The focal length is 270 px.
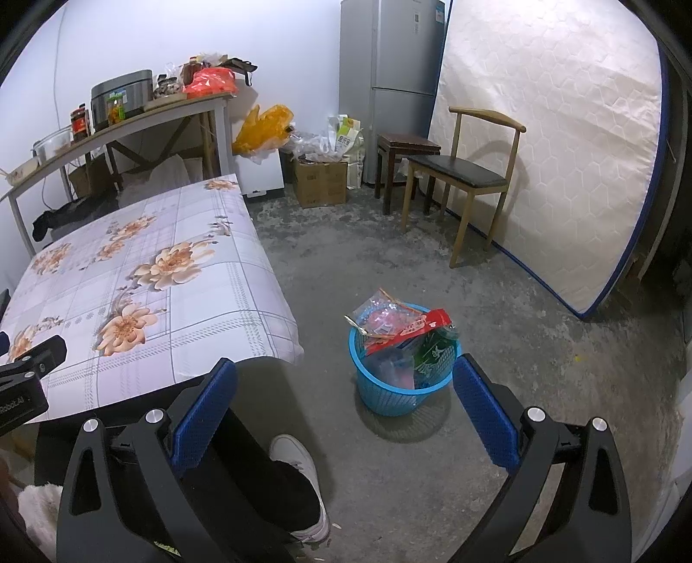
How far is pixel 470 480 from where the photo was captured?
460 mm

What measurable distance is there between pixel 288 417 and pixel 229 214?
499 mm

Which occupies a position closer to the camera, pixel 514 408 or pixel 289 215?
pixel 514 408

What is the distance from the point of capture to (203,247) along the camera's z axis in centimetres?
34.4

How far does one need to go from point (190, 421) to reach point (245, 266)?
277 mm

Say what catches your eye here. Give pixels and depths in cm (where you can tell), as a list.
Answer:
- red wrapper (415, 327): 52.9 cm
- pink-and-clear bag (378, 312)
- blue basket (388, 390): 45.6 cm
- green packet (433, 358): 54.2 cm
- concrete floor (498, 329): 84.2 cm

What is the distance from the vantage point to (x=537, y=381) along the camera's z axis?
2.159 ft

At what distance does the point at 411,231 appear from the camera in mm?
1371

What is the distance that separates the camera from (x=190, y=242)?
0.36m

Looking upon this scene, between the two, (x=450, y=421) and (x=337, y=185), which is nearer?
(x=450, y=421)

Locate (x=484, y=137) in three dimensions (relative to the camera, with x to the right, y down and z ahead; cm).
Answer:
(78.9, -83.3, 117.1)

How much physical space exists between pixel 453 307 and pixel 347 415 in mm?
566

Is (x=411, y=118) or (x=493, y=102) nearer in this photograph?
(x=493, y=102)

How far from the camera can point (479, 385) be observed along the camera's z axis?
8.1cm

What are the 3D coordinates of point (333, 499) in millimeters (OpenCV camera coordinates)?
(-22, 469, 449)

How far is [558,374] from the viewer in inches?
26.20

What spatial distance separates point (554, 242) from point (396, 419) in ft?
3.50

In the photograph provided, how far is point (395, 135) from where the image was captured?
142.1 cm
